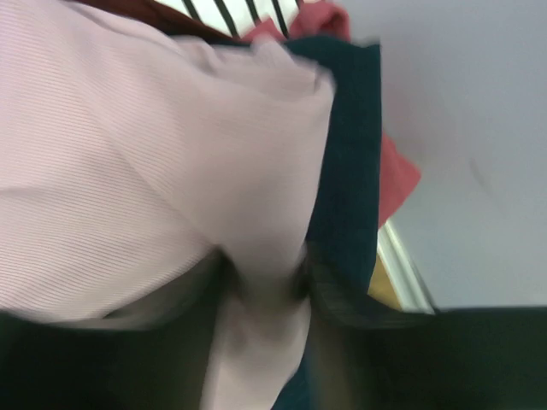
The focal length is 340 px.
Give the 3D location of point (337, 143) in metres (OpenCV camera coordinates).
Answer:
(0.034, -0.035, 0.186)

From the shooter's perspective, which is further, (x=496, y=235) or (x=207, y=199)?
(x=496, y=235)

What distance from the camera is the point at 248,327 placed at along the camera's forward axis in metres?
0.138

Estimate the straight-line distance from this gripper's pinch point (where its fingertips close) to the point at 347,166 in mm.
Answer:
75

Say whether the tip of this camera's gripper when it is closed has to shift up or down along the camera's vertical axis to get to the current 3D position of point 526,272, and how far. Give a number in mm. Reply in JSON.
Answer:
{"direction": "down", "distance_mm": 22}

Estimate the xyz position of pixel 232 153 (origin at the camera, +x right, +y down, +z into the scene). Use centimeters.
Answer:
(-1.6, -2.1, 12.9)

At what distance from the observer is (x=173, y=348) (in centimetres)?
7.0

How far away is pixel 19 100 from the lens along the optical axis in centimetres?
12.5

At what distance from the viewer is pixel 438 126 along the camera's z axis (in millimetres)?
213

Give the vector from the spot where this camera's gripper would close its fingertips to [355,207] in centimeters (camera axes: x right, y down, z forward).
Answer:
(5.1, -1.9, 4.7)

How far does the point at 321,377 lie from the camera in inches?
3.16

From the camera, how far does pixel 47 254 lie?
4.91 inches

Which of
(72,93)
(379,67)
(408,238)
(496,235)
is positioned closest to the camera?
(72,93)

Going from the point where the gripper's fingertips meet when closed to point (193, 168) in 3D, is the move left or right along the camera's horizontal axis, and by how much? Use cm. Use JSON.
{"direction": "left", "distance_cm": 2.6}

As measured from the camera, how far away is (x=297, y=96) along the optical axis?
0.135m

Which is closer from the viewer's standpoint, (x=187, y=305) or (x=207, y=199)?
(x=187, y=305)

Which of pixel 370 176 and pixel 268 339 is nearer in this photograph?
pixel 268 339

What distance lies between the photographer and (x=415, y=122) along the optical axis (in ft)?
0.747

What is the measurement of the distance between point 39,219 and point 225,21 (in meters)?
0.165

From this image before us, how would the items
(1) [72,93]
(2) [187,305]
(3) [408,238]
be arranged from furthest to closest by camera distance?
1. (3) [408,238]
2. (1) [72,93]
3. (2) [187,305]

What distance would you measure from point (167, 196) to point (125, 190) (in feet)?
0.055

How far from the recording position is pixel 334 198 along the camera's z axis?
19.2cm

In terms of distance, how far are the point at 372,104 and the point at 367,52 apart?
2.7cm

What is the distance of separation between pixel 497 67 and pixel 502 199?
77mm

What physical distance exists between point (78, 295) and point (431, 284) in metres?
0.278

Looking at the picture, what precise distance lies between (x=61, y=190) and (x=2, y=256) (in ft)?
0.102

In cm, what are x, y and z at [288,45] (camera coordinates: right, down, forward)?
(0.7, -8.4, 17.4)
